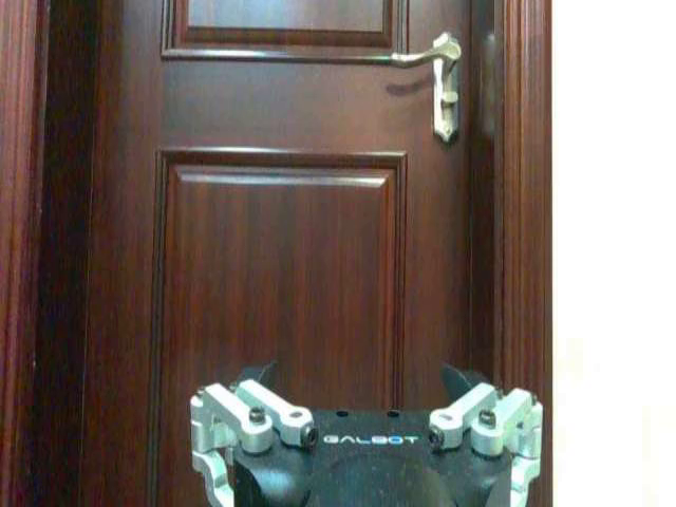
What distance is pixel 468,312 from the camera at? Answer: about 23.7 inches
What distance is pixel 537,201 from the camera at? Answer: about 19.6 inches
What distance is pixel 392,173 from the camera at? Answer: about 24.5 inches
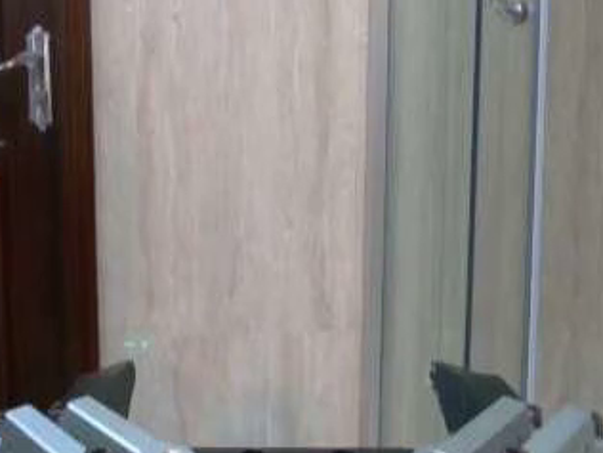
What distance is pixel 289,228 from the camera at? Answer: about 48.0 inches
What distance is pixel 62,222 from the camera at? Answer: about 44.1 inches
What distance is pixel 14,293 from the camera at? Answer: about 48.2 inches
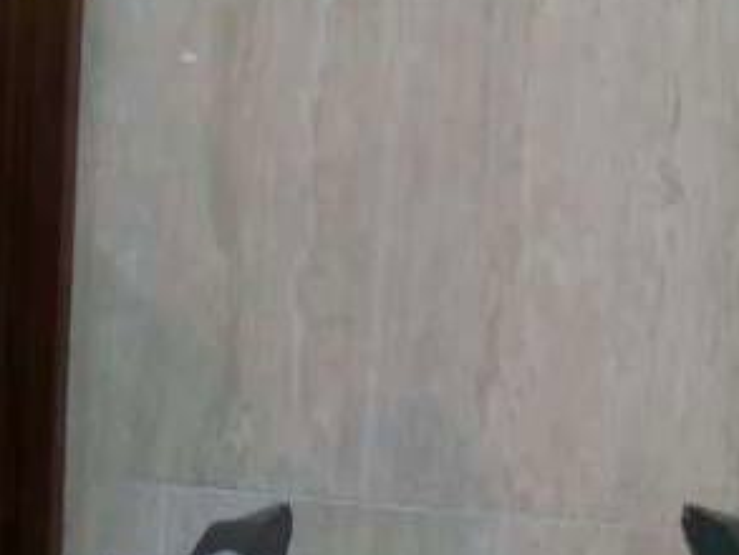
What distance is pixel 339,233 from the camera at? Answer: about 20.2 inches
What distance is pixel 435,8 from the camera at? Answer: about 19.9 inches
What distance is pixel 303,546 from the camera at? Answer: about 20.7 inches
